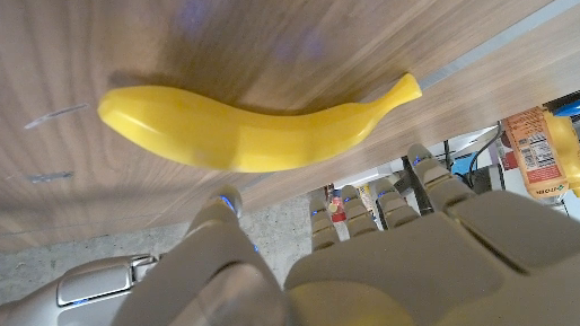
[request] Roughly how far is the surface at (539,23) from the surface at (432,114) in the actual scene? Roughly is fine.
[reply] 117 mm
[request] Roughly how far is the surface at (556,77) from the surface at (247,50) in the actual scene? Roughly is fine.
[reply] 298 mm
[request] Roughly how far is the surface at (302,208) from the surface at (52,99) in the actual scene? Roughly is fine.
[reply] 854 mm
